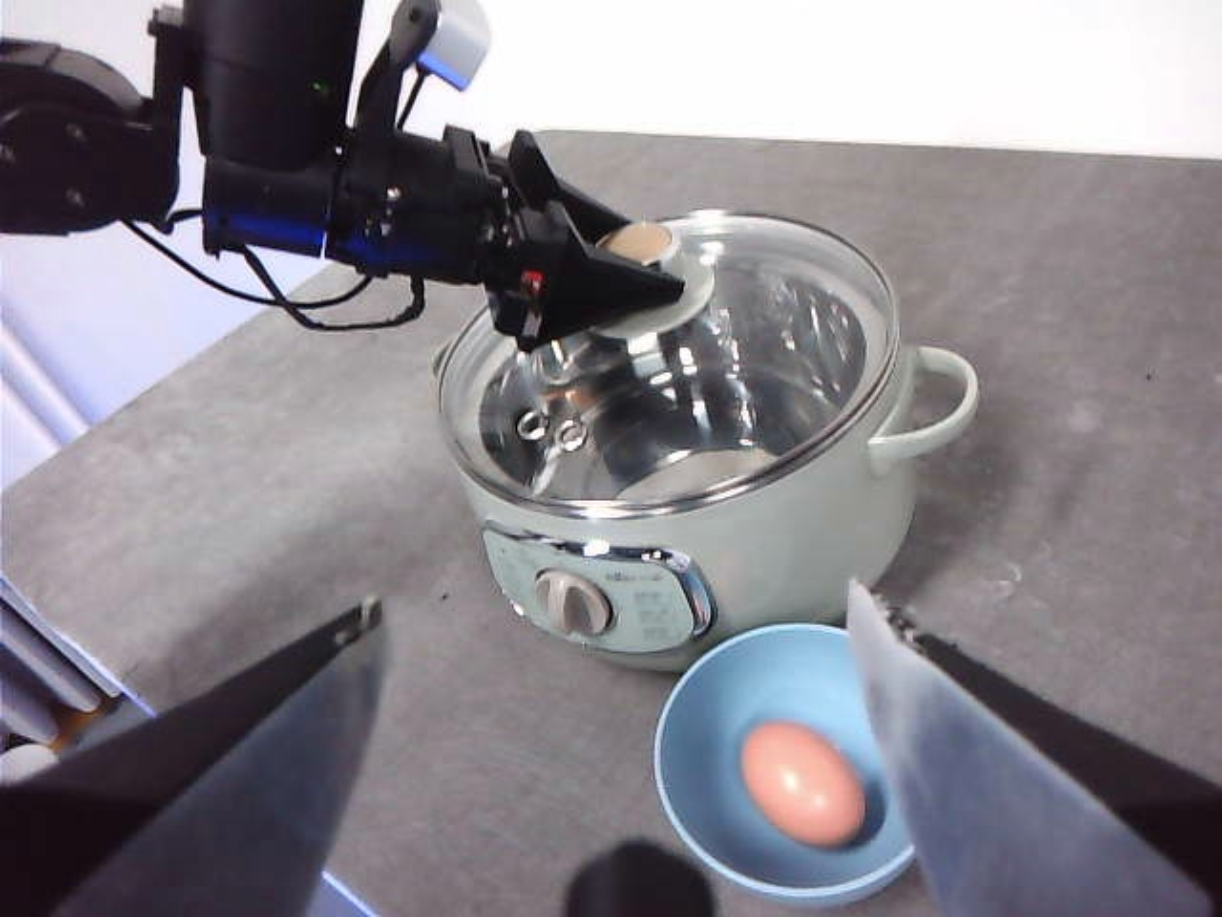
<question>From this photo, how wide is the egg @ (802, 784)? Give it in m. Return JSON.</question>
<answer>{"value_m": 0.040}</answer>
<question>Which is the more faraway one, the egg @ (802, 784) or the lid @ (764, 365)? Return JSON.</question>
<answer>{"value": "lid"}</answer>
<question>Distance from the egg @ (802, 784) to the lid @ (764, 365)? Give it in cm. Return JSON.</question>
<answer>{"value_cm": 24.9}</answer>
